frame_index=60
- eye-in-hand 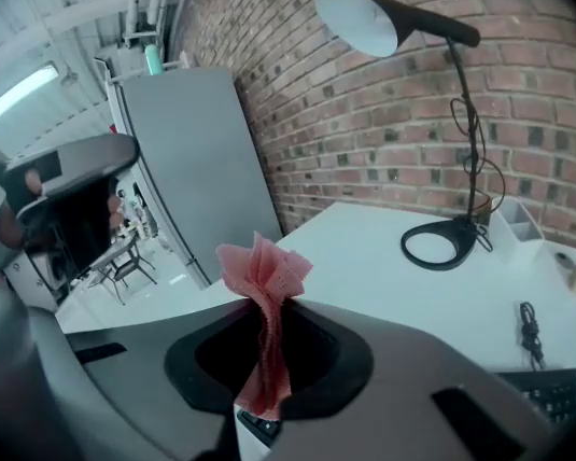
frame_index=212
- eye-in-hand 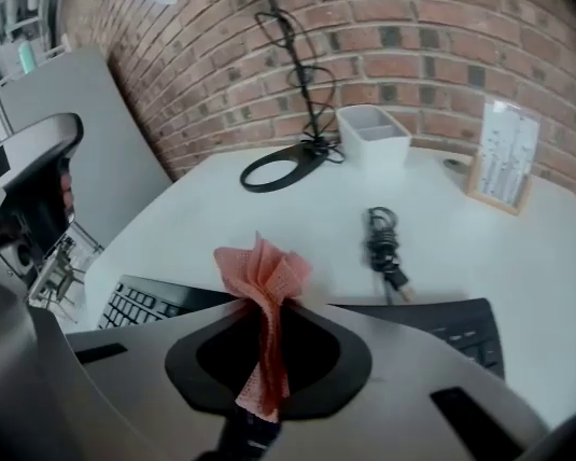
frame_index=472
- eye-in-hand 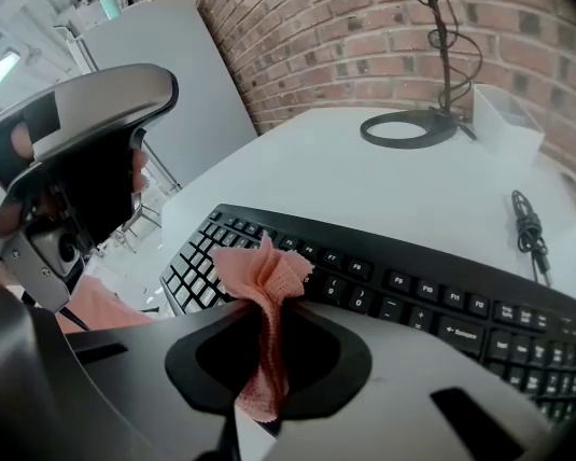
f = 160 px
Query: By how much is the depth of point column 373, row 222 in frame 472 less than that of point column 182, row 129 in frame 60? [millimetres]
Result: 331 mm.
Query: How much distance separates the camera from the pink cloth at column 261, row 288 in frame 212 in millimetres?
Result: 105 mm.
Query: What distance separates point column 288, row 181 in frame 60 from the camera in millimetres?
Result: 788 mm.
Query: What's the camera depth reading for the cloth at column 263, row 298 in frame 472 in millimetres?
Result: 100 mm.
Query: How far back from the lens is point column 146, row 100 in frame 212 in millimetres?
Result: 431 mm.
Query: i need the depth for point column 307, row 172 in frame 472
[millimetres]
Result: 255 mm.
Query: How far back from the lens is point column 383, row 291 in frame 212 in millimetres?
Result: 135 mm.
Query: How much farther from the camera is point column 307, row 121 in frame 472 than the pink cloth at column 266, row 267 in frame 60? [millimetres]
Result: 314 mm.
